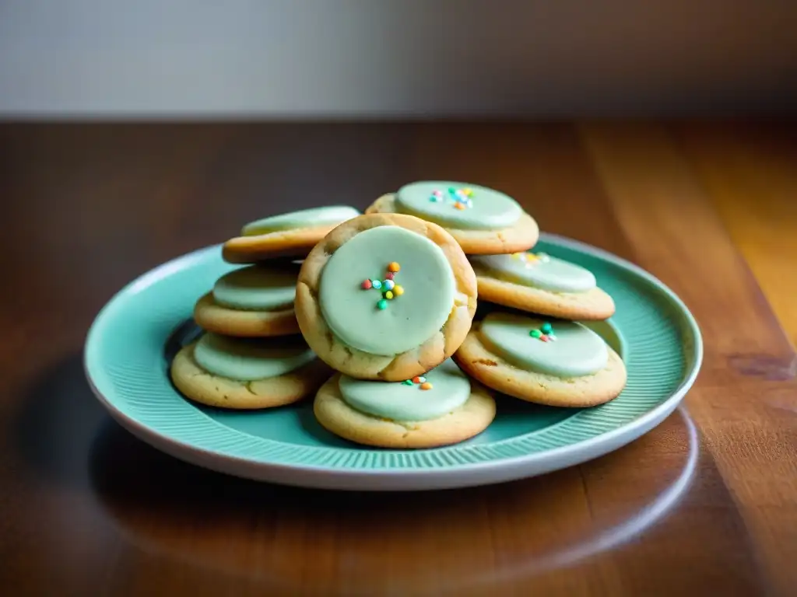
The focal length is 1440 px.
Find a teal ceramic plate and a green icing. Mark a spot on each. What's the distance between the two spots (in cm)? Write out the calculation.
Teal ceramic plate: at (347, 464), depth ≈ 50.2 cm
Green icing: at (392, 313), depth ≈ 54.2 cm
Gap across the image ≈ 5.4 cm
Depth gap = 54.2 - 50.2 = 4.0 cm
Distance = √(gap across the image² + depth gap²) = √(5.4² + 4.0²) = 6.7 cm
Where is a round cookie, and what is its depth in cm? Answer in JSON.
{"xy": [405, 409], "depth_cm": 52.4}
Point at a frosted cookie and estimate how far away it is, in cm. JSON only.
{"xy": [386, 297], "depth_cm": 54.2}
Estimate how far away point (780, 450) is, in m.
0.545
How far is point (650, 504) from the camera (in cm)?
51.0
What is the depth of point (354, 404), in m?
0.532
